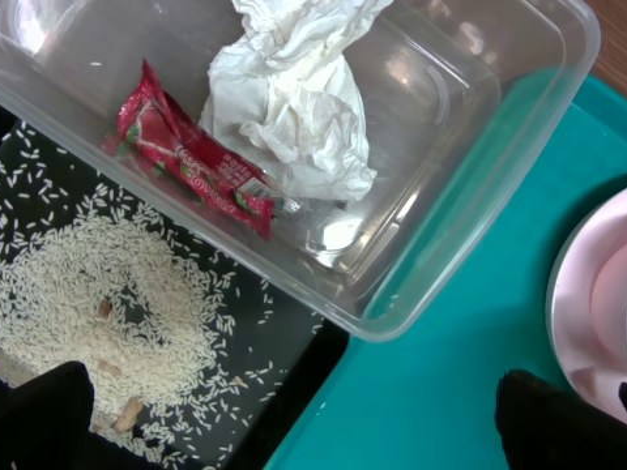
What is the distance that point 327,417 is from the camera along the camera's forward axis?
0.307 meters

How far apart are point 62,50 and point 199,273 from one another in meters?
0.169

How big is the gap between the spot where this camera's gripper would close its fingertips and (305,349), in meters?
0.213

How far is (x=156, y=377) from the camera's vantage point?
0.292 m

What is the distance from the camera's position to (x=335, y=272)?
0.976ft

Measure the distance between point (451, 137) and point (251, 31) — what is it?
14.9 cm

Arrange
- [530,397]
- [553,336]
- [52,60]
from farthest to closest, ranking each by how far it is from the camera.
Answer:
[553,336], [52,60], [530,397]

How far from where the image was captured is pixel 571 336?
0.307 m

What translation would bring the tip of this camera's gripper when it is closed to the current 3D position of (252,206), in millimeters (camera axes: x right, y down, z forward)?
(-27, -49, 126)

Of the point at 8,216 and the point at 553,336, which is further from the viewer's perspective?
the point at 553,336

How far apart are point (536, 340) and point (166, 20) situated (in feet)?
1.122

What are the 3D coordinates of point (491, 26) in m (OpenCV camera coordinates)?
(0.102, -0.119, 0.245)

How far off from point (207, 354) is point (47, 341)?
10.9cm

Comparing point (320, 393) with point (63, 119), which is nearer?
point (63, 119)

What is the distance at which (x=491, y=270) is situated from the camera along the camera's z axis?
12.22 inches

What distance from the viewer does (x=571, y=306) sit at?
306 mm

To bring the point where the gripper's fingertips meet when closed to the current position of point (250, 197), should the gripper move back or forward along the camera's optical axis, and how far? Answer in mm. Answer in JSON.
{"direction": "forward", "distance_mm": 140}

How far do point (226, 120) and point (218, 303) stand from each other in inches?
4.85

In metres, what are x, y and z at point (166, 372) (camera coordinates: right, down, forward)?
(-0.103, 0.097, 0.292)

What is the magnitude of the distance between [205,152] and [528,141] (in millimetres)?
177

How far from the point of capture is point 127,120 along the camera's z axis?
26.2 centimetres

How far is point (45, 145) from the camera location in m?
0.272

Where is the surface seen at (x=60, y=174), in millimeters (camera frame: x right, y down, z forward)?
(-169, -40, 275)

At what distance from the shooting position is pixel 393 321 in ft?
0.667

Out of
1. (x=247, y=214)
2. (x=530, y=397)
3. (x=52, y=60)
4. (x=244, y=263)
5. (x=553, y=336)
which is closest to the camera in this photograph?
(x=530, y=397)

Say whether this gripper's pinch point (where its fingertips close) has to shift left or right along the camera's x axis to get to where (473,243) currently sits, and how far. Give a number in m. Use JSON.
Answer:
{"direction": "right", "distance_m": 0.079}

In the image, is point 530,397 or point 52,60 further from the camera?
point 52,60
